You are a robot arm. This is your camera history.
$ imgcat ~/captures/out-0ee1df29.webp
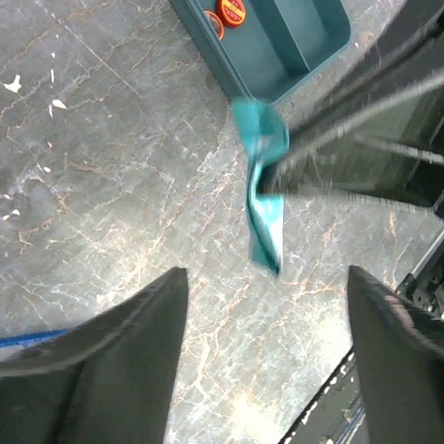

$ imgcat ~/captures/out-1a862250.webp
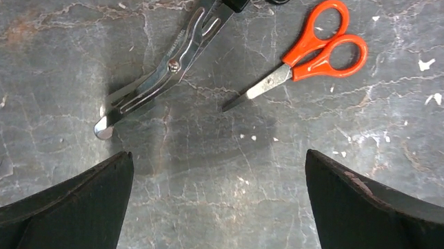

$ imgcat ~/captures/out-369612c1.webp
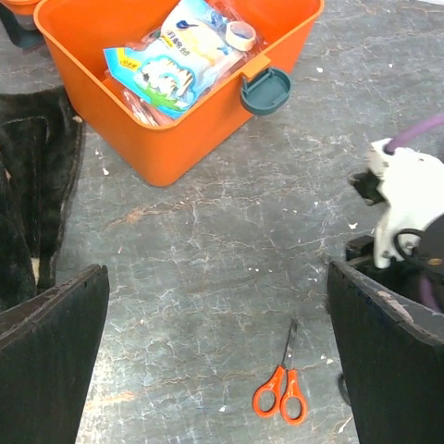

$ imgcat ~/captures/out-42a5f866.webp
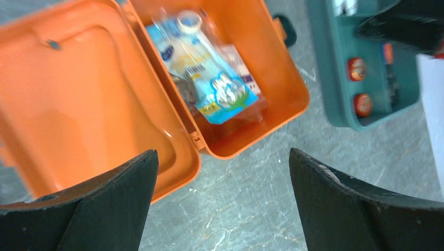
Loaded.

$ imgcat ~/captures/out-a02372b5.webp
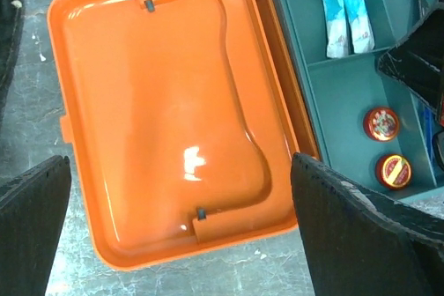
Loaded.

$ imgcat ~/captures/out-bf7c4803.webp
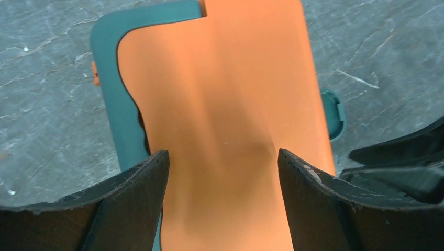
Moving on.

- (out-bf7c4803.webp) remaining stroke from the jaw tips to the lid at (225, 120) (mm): 20
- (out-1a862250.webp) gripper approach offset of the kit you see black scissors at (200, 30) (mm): 57
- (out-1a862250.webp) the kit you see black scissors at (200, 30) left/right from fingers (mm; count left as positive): +9
